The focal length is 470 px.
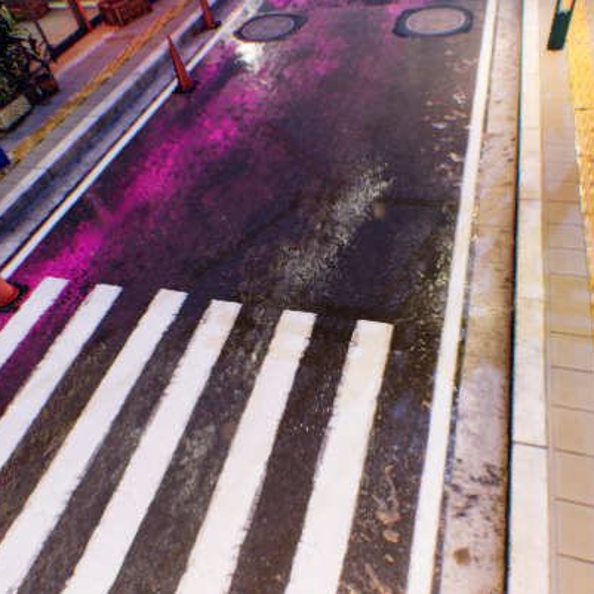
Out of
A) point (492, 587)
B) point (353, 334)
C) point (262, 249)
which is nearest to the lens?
point (492, 587)

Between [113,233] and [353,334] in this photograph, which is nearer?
[353,334]

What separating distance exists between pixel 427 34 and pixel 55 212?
6.80 metres

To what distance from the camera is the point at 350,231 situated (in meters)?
5.37

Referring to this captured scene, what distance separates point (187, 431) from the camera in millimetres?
4072

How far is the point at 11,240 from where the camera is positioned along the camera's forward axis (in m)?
6.24

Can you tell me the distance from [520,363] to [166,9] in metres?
10.7

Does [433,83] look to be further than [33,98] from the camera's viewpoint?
No

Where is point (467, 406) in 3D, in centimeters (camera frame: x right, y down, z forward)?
(139, 90, 379)

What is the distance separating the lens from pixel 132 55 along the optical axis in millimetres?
9137

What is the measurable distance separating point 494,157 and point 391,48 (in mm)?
3619

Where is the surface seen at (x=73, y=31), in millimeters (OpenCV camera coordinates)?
(-4814, -5718, 10545)

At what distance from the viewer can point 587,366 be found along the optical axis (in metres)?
3.63

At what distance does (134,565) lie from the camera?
3.44 meters

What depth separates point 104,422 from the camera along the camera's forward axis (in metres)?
4.26

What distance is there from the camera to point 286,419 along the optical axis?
13.1 feet

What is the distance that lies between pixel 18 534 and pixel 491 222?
5.21m

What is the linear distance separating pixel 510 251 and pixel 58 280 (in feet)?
16.5

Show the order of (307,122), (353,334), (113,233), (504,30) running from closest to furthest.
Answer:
1. (353,334)
2. (113,233)
3. (307,122)
4. (504,30)

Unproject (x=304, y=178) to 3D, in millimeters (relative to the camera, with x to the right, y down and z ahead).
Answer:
(106, -1526, 6166)

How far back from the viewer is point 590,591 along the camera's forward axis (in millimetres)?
2713

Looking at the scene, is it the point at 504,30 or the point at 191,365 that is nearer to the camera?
the point at 191,365

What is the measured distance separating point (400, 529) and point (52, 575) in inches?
101
